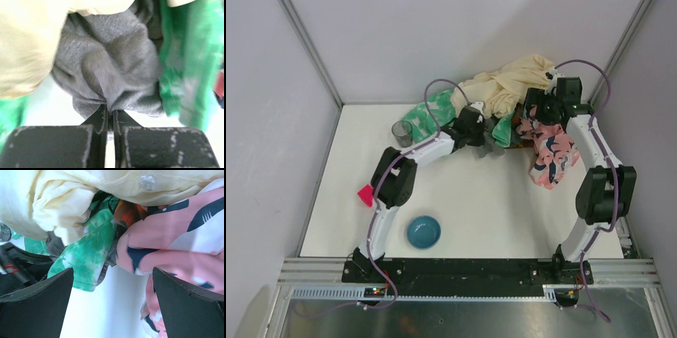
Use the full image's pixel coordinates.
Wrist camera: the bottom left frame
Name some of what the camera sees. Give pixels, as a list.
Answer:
- pink floral (182, 254)

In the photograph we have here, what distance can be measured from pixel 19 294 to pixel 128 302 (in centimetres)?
29.8

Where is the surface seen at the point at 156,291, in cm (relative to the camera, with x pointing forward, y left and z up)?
(13.9, -4.3, -3.7)

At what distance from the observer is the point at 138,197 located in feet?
0.537

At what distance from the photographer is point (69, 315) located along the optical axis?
0.403 meters

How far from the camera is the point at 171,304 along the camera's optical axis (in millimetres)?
102

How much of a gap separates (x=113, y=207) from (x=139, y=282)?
8.13 inches

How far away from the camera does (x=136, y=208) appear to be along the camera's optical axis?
189 mm

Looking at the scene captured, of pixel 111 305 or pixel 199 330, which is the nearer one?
pixel 199 330

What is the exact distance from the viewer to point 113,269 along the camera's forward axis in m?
0.357

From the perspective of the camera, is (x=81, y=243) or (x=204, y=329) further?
(x=81, y=243)

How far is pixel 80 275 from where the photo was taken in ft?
0.788

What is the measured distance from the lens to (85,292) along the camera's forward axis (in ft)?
1.262

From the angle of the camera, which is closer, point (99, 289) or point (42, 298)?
point (42, 298)

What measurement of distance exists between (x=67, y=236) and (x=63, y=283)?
0.077 metres

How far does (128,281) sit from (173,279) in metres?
0.243

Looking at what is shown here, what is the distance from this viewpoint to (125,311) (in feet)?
1.134

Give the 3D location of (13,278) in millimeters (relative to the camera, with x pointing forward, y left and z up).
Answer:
(227, 168, -39)
